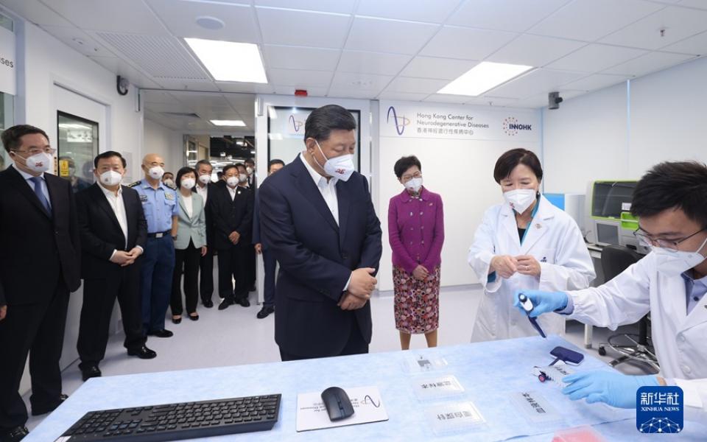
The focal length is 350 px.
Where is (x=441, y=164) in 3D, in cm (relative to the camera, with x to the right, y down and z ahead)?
(130, -83, 524)

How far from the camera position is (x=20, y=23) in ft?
8.79

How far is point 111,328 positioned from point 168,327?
0.50 m

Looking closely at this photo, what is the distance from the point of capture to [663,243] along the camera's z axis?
1105 millimetres

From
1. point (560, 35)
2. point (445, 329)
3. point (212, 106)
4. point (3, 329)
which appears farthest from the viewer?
point (212, 106)

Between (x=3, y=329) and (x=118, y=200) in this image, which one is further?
(x=118, y=200)

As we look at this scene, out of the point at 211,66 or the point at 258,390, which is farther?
the point at 211,66

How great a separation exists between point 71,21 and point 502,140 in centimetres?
523

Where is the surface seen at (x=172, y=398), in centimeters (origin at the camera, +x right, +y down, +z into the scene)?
(-52, 51, 102)

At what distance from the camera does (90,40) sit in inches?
121

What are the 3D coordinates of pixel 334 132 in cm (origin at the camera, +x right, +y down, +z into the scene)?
(-8, -37, 150)

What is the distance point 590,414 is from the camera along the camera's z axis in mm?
931

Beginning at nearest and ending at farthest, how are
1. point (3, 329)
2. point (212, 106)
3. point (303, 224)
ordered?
point (303, 224), point (3, 329), point (212, 106)

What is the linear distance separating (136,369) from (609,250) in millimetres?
3952

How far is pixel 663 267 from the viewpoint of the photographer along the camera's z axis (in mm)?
1154

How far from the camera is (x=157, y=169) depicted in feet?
11.0

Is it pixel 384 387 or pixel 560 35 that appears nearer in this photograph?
pixel 384 387

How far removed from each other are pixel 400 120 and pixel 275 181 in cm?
392

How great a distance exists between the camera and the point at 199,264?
4.18 metres

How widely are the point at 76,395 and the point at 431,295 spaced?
2.27 meters

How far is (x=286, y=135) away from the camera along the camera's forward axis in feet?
16.0

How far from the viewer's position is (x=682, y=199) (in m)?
1.01

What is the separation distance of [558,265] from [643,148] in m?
3.52
